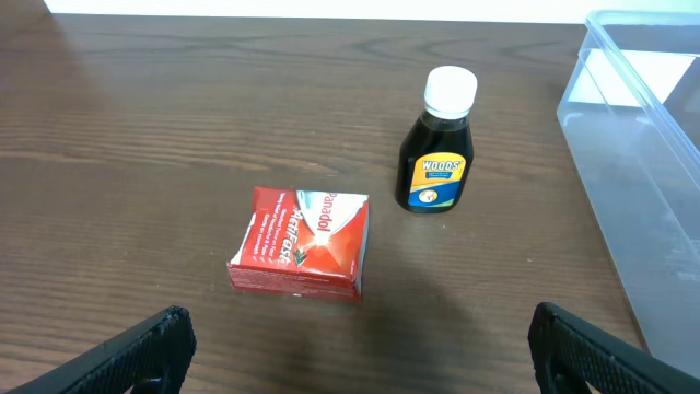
Is the gripper's horizontal pixel coordinate smaller or larger than the bottle at pixel (x=435, y=157)'s, when x is measured from the right edge of the camera image?
larger
From the camera's view, to which side is the gripper displaced from the bottle at pixel (x=435, y=157), left or right?
left
